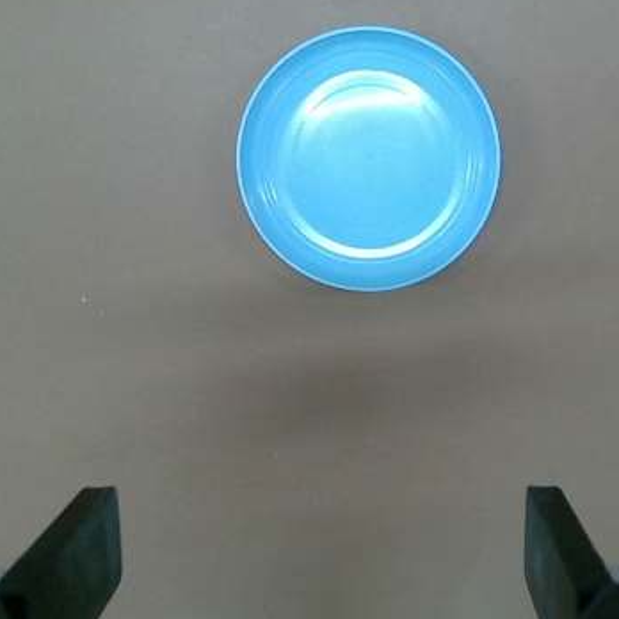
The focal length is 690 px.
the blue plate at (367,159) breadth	7.8 inches
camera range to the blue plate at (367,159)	21.0 inches
